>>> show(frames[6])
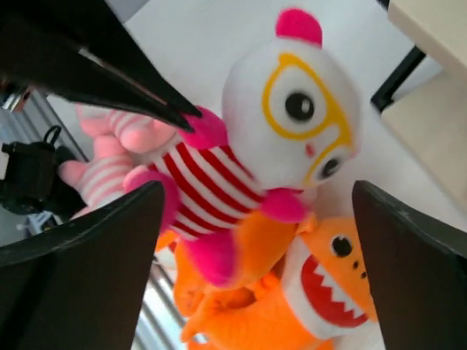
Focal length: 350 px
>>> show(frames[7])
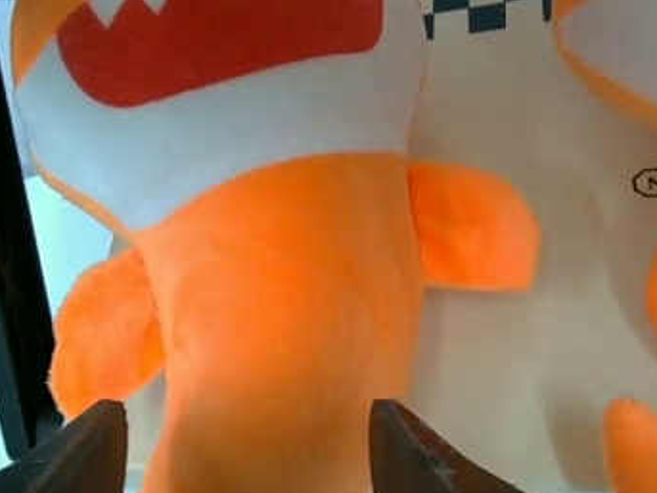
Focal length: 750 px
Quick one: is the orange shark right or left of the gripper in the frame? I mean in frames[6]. Right
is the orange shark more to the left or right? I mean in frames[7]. Left
